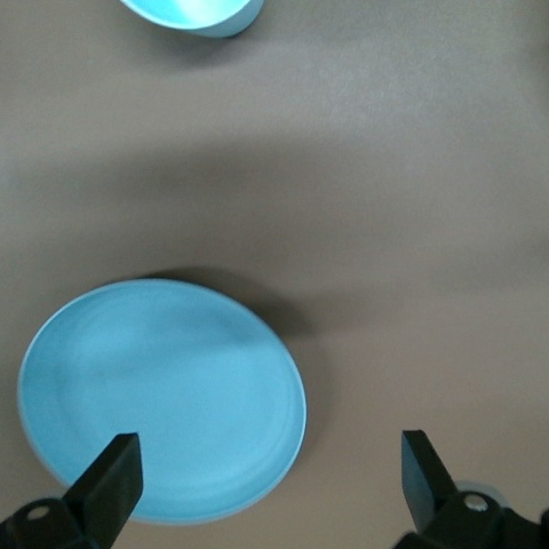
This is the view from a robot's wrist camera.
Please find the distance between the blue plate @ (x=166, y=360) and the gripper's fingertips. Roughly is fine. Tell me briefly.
Estimated at 18 cm.

